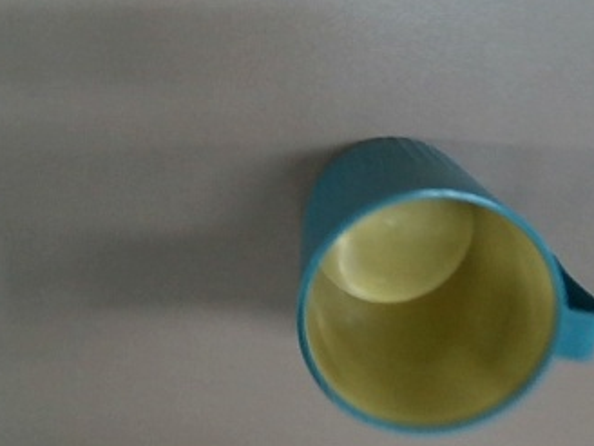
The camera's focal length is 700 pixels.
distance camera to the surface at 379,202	21 centimetres
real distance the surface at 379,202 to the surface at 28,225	17 centimetres
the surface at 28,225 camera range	30 centimetres
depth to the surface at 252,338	32 centimetres
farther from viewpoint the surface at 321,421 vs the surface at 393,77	The surface at 321,421
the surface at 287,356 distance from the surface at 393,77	13 centimetres
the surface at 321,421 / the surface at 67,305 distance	13 centimetres
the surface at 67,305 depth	32 centimetres
